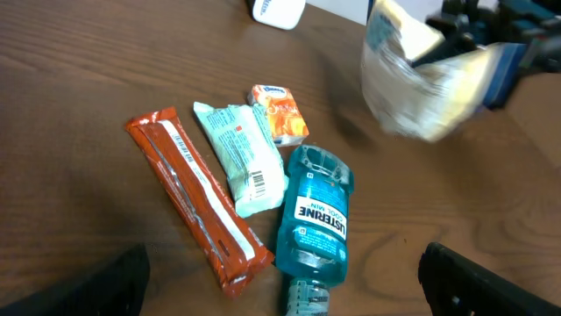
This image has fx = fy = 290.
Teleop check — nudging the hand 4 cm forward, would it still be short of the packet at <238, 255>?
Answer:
yes
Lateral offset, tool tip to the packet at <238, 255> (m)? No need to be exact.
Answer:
0.03 m to the left, roughly.
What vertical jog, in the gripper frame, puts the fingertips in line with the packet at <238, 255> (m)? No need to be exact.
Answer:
It's 0.10 m down in the gripper's frame.
